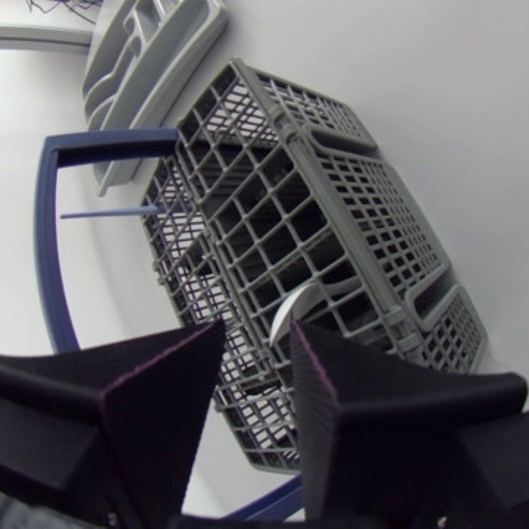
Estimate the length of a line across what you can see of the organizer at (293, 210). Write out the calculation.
Physical span ≈ 17.7 cm
Opposite edges: (178, 314), (404, 185)
Apparent span = √((404 - 178)² + (314 - 185)²) = 260 px
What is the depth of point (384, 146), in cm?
23.2
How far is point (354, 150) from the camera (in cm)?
21.2
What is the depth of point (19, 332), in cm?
46.8
